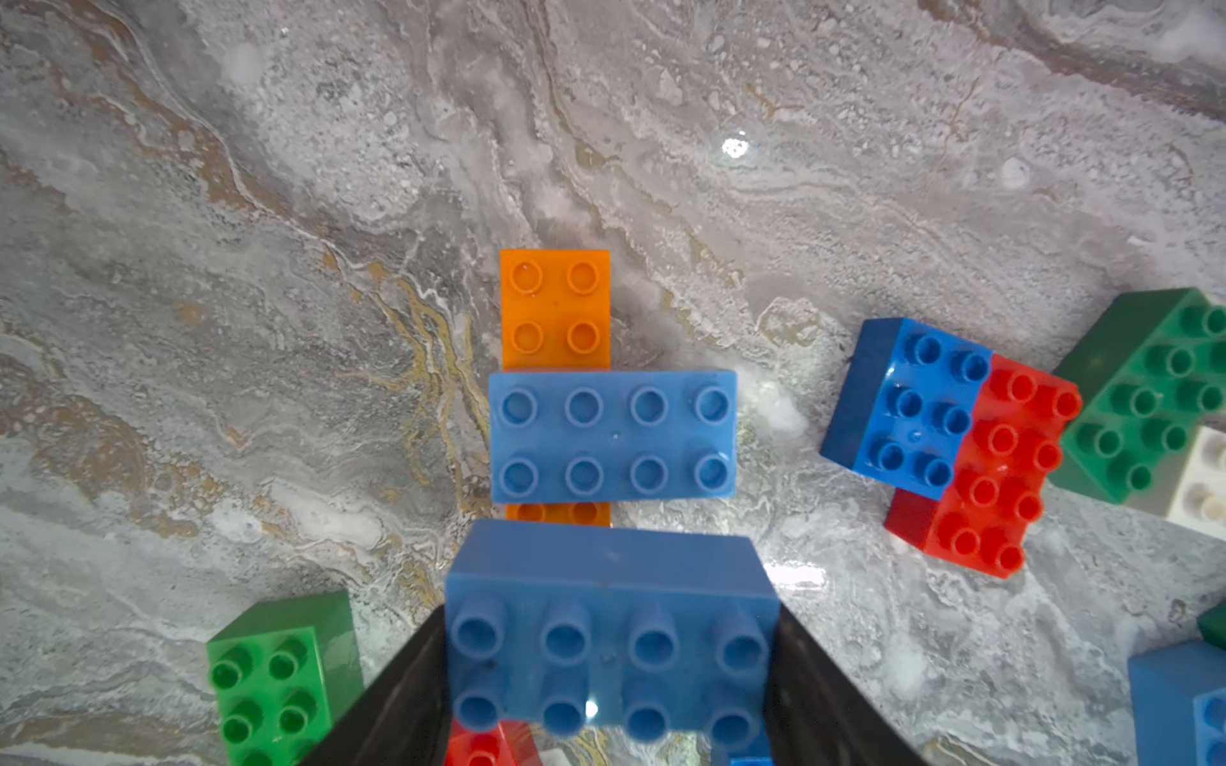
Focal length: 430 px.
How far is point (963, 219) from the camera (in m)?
0.150
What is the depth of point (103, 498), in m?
0.140
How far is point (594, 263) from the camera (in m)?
0.123
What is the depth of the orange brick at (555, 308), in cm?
12.2
